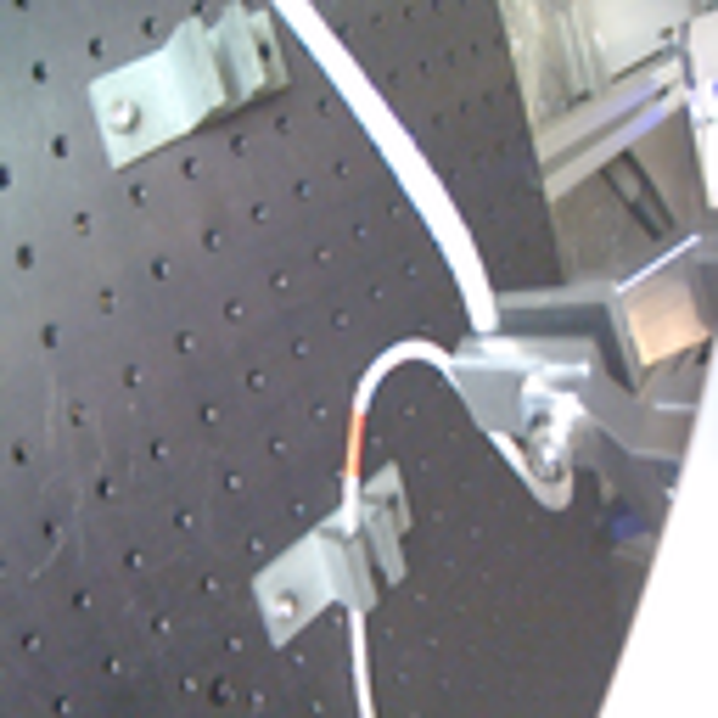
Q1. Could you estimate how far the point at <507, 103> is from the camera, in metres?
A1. 0.363 meters

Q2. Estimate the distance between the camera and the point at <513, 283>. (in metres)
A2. 0.364 meters

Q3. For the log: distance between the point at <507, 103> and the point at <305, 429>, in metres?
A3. 0.210 meters

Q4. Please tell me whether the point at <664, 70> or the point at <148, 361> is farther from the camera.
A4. The point at <664, 70>

